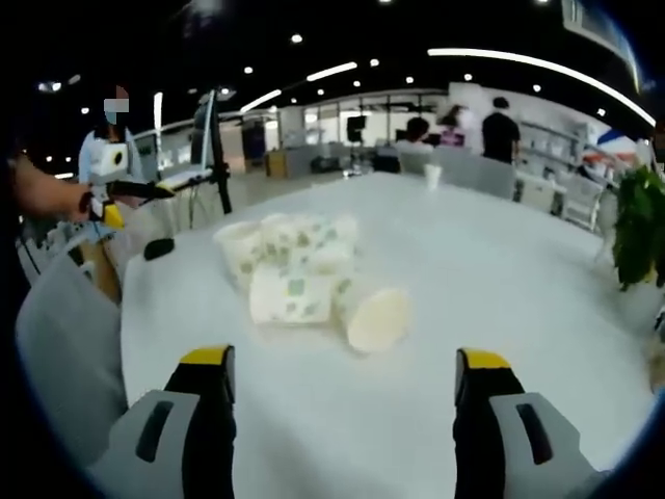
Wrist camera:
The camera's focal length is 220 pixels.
more remote of pixel [290, 409] and pixel [429, 110]: pixel [429, 110]
depth gap pixel [269, 157] vs pixel [343, 367]: 4.80m
pixel [442, 135] distance to camera: 2.44m
pixel [405, 100] camera range: 4.50m
lens-to-pixel [317, 109] distance: 5.04m
